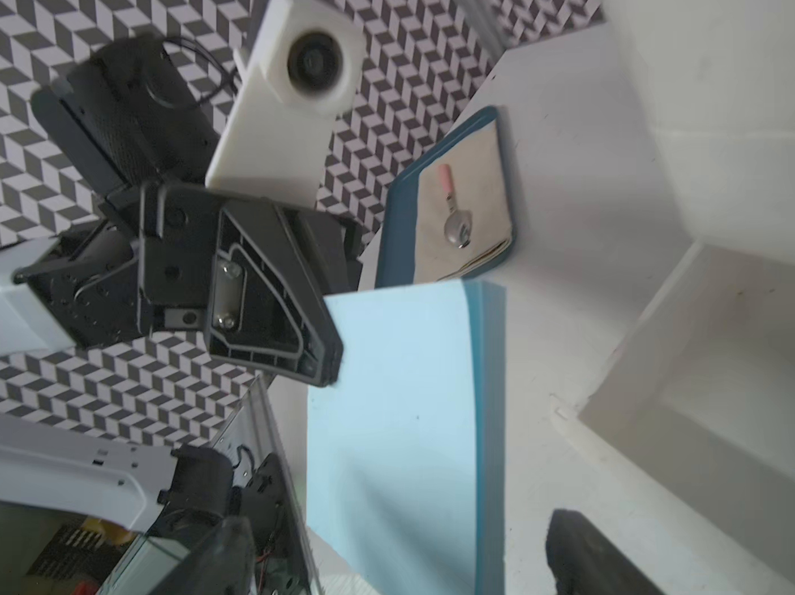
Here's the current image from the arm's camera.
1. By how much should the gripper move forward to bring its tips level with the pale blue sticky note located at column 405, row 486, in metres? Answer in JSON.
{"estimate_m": 0.008}
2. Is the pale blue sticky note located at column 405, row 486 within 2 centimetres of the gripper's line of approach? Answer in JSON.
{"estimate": true}
